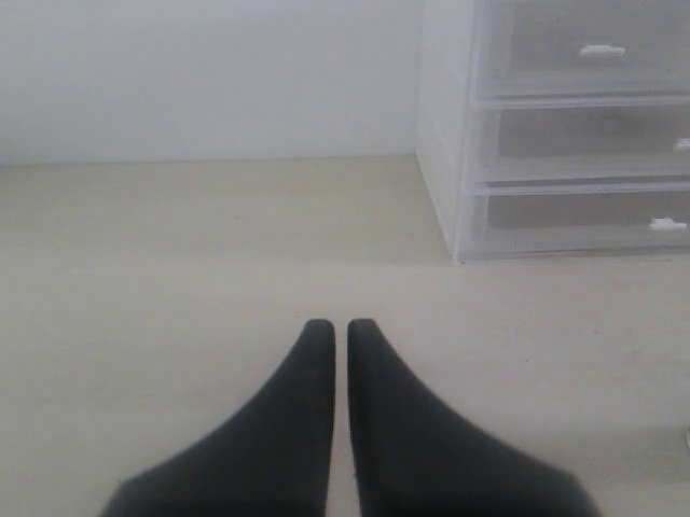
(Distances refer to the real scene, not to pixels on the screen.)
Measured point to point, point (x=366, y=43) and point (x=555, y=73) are 27.0 centimeters apart.
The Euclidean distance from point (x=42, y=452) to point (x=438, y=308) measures 28.5 centimeters.
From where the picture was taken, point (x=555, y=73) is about 39.8 centimeters away.
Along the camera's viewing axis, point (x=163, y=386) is 36.3 centimeters out.
